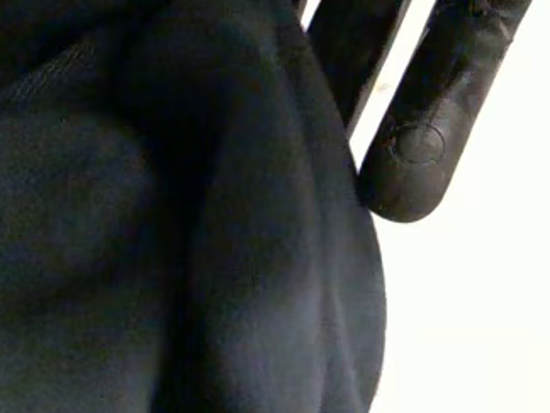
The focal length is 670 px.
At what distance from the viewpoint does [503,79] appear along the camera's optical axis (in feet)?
1.707

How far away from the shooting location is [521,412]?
1.660ft

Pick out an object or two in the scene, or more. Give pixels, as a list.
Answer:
- dark cloth (55,294)

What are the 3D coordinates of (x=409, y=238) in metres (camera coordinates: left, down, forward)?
(-0.104, 0.025, 0.537)

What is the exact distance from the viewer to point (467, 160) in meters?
0.526

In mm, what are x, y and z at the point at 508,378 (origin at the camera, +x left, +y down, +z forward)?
(-169, 125, 510)

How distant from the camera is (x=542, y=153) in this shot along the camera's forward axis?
0.510 m

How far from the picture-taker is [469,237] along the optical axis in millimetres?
524

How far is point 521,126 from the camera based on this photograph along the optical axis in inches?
20.29

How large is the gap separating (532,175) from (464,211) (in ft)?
0.176

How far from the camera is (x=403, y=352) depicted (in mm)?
534

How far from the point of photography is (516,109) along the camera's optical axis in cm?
51.7
